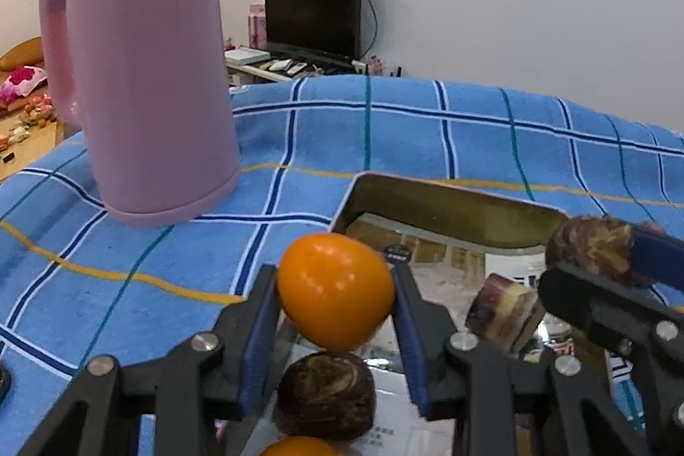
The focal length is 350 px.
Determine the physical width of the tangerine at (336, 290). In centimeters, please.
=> Around 3.6 centimeters across.
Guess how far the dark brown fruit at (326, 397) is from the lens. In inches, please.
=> The camera is 4.9 inches from the dark brown fruit at (326, 397).
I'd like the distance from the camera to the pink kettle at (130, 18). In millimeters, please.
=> About 183 millimeters.
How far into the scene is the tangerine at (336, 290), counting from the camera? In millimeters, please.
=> Somewhere near 96 millimeters.
